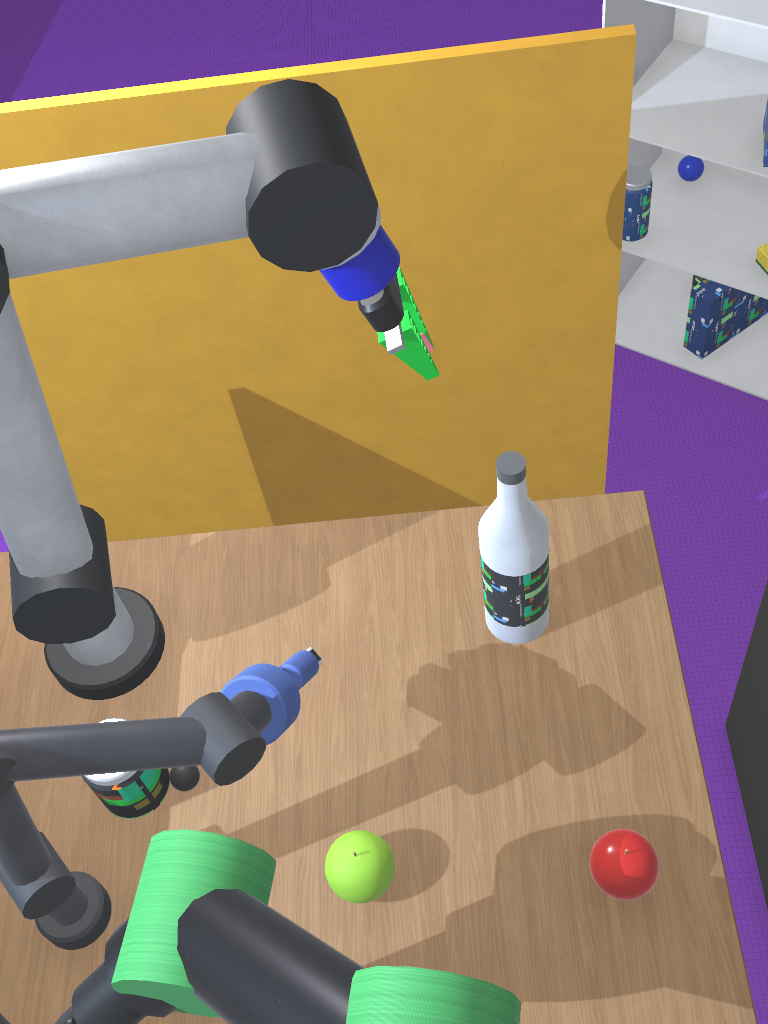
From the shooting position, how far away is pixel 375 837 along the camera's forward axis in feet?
3.919

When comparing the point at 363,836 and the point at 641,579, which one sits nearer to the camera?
the point at 363,836

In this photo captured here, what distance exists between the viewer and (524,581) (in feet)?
4.125

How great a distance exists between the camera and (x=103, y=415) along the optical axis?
177.2cm

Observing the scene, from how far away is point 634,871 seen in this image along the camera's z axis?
1139 millimetres

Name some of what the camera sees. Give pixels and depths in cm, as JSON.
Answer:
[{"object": "ball", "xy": [184, 777], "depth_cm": 128.3}]

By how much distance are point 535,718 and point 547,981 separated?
285mm

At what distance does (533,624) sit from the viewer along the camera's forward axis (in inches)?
52.75

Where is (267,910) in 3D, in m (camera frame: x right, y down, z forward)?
(-0.089, 0.303, 0.877)

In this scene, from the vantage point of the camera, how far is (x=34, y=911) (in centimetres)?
111.1

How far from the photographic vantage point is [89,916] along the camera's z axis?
120.1 centimetres

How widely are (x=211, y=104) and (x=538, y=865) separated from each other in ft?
3.043

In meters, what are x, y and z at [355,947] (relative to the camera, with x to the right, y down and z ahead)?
(-0.029, 0.448, 1.186)

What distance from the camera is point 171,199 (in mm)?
913

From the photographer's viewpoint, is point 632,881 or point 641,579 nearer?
point 632,881

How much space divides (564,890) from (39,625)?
625mm

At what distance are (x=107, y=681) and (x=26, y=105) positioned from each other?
0.679 metres

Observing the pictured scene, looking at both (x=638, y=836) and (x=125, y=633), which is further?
(x=125, y=633)
